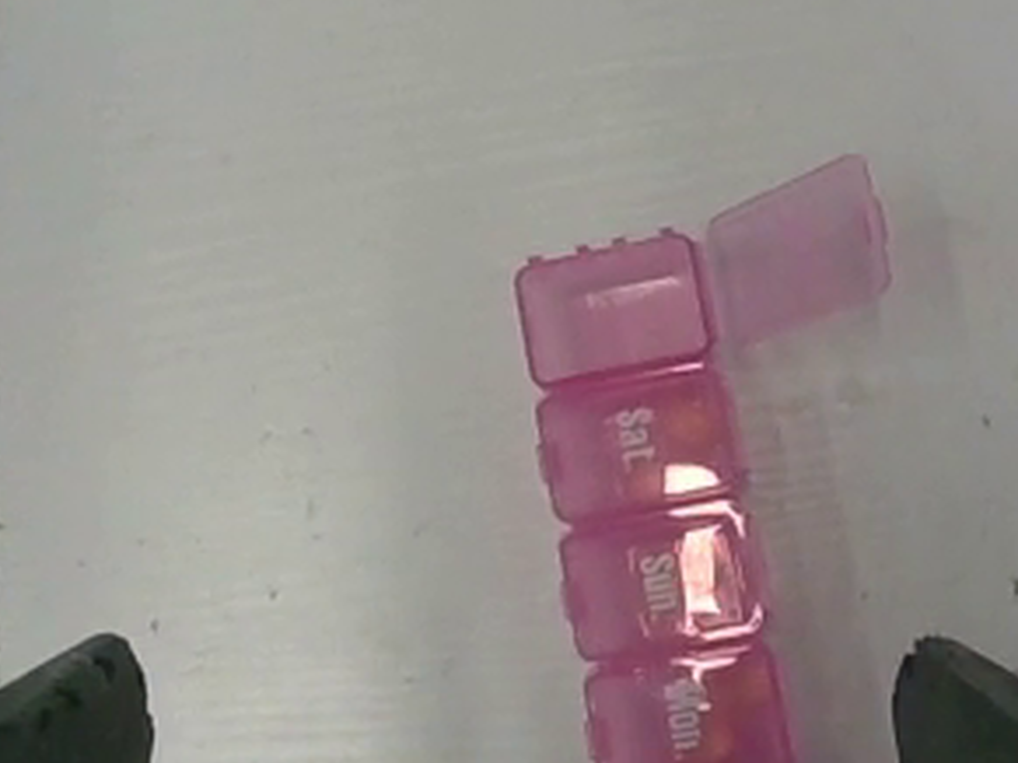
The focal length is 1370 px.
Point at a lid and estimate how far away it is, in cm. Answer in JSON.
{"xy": [799, 253], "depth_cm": 28.7}
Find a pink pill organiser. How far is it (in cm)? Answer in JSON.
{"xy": [638, 323], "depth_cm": 27.9}
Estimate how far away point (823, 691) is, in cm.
28.5
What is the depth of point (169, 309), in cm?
32.0
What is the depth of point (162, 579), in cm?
31.3
